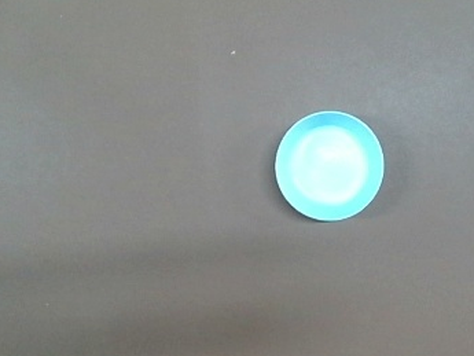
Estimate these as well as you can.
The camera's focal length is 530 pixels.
- Is the blue bowl @ <330, 165> less than 200mm wide from edge to edge?
(1) No
(2) Yes
- 2
- Please say which way the blue bowl @ <330, 165> must be moved horizontally for it to be centred in this photo.
(1) right
(2) left
- 2
